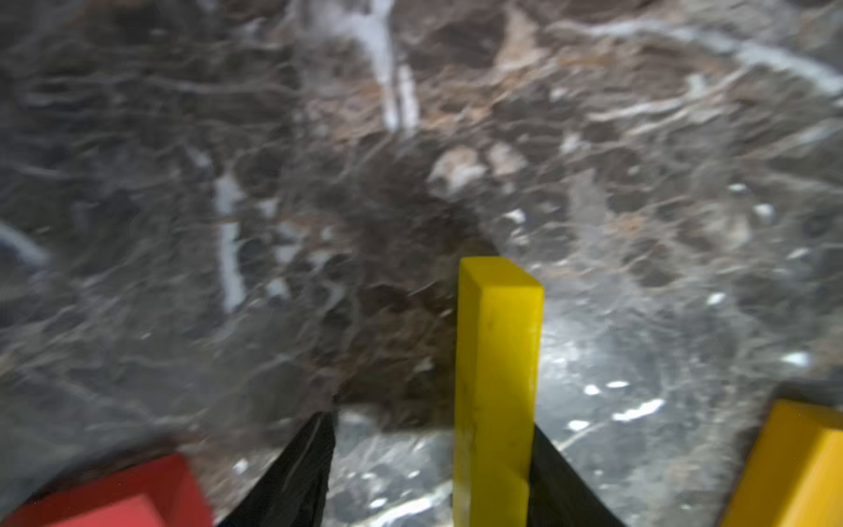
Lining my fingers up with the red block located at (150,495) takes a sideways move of 7.7 centimeters to the left.
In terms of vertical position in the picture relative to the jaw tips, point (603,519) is further down.
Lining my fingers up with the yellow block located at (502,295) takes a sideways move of 1.9 centimeters to the right.
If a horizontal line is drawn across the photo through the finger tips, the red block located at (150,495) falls below it.
